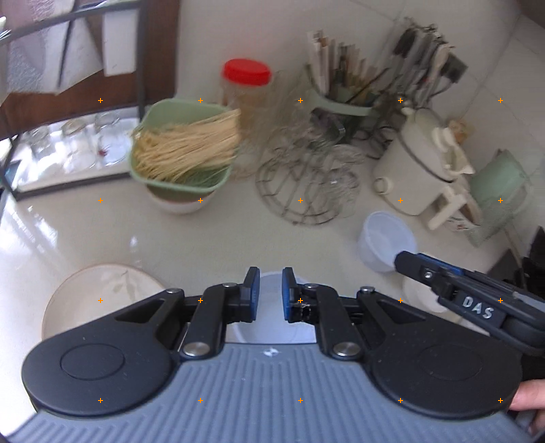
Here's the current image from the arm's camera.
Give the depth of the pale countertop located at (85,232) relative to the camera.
In this image, the depth of the pale countertop located at (85,232) is roughly 313 millimetres.
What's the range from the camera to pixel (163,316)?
Looking through the camera, pixel (163,316) is about 72 millimetres away.
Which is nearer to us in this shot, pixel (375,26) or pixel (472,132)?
Between pixel (375,26) and pixel (472,132), the one that comes first in depth is pixel (375,26).
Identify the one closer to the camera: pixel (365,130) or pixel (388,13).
Of pixel (365,130) and pixel (388,13), nearest the camera position is pixel (388,13).
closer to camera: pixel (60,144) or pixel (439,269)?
Looking at pixel (60,144) and pixel (439,269), what sits nearer the lens is pixel (439,269).
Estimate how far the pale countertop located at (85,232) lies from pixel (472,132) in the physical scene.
The vector from pixel (472,132) to the pale countertop located at (85,232) has a length of 1300 millimetres.
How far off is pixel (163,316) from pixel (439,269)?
Measured point to point, pixel (439,269) and pixel (163,316) are 177 millimetres apart.
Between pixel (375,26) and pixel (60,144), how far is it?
Between pixel (60,144) and pixel (375,26), the distance is 711 millimetres.
